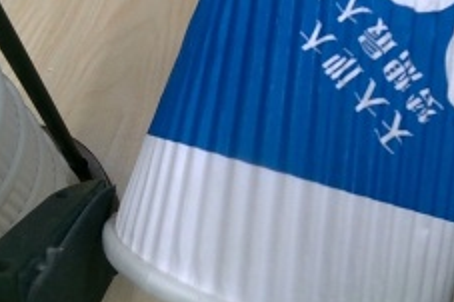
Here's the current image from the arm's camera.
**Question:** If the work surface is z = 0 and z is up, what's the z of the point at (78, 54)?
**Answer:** 0.0 centimeters

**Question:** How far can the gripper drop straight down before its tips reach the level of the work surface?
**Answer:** 8.3 centimeters

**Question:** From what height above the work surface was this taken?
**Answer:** 18.6 centimeters

